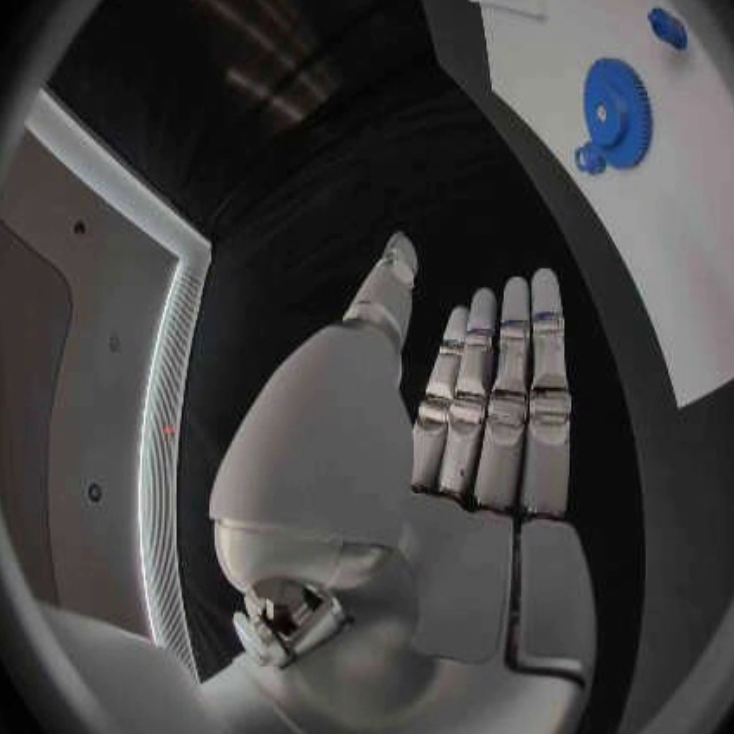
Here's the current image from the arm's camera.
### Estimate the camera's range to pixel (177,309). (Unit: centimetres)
126.7 centimetres

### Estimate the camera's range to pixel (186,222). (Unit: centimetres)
133.6 centimetres

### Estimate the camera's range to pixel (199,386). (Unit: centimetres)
117.5 centimetres

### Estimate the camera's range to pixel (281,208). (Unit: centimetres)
119.5 centimetres

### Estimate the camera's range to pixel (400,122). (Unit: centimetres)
93.4 centimetres

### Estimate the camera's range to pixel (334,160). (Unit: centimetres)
108.1 centimetres

